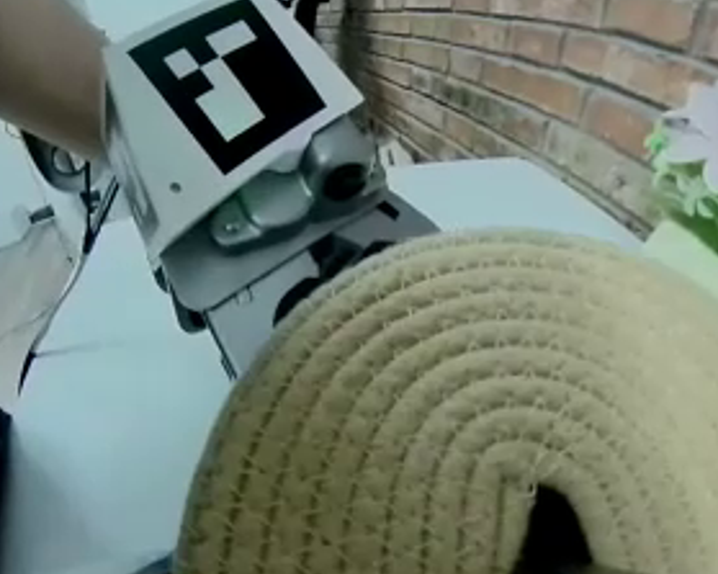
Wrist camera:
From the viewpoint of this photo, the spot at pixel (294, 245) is 16 centimeters away.
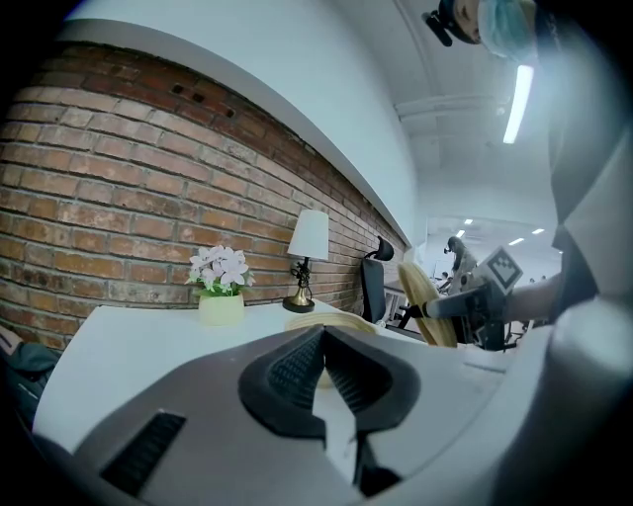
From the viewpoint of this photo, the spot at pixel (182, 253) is 33 centimeters away.
